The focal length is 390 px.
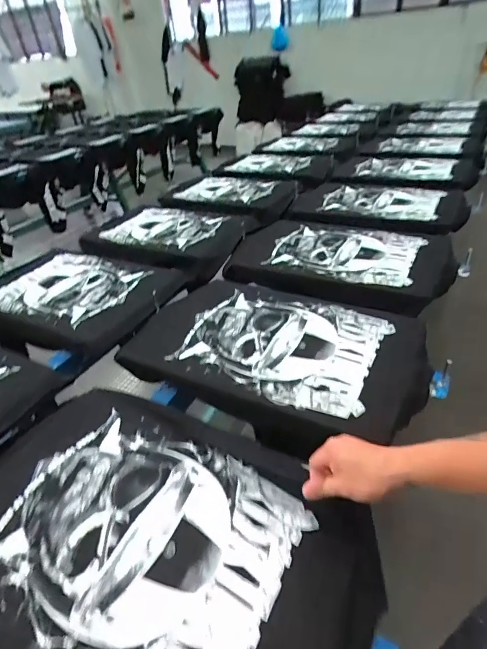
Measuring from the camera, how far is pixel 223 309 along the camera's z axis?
106.0cm

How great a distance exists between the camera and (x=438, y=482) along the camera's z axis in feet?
1.47

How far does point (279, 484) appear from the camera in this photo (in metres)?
0.58

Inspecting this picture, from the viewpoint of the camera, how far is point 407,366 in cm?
87.4

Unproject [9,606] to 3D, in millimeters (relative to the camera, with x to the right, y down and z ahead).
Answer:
(-314, 379, 524)

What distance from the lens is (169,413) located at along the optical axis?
2.484 feet

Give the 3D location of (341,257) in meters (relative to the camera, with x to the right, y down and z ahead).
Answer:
(0.334, -0.231, 1.335)

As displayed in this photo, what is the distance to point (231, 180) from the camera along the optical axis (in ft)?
7.01

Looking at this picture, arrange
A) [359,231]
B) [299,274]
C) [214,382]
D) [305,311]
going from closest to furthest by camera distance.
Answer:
[214,382] < [305,311] < [299,274] < [359,231]

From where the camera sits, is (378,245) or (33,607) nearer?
(33,607)

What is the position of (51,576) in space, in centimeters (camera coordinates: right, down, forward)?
(-27.1, 35.6, 55.1)

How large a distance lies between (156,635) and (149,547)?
0.11 meters

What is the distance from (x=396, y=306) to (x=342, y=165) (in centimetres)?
138.5

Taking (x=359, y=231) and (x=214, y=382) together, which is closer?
(x=214, y=382)

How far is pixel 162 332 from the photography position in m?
1.05

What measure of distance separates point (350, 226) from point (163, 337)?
843mm

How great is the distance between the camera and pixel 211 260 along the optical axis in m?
1.50

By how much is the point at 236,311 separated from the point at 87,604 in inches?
27.64

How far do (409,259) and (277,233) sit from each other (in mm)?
485

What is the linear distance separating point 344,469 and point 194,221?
4.298 feet

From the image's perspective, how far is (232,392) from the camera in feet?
2.66

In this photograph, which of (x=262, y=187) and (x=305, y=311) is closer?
(x=305, y=311)

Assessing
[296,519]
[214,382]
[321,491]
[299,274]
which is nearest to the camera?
[321,491]
